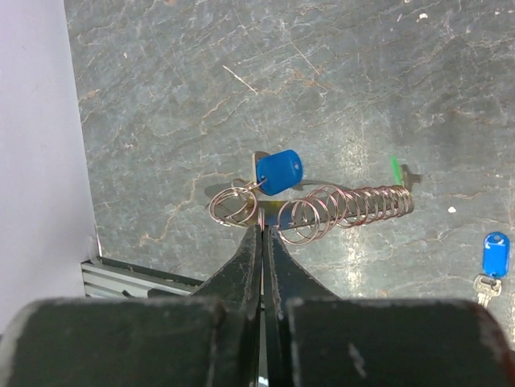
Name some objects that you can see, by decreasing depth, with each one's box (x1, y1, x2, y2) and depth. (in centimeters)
silver key: [473, 274, 501, 308]; 36.8 cm
blue key tag: [483, 232, 509, 279]; 35.6 cm

